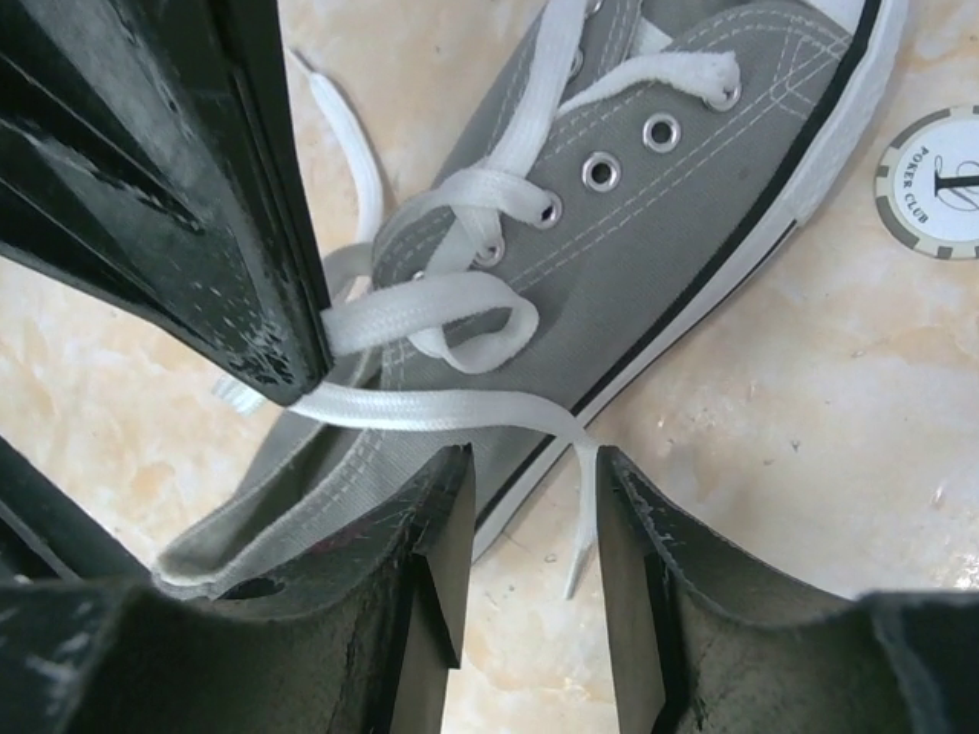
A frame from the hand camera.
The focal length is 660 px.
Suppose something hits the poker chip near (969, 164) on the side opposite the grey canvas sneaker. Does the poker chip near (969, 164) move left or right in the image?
left
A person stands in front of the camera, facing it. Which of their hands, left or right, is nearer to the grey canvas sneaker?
left
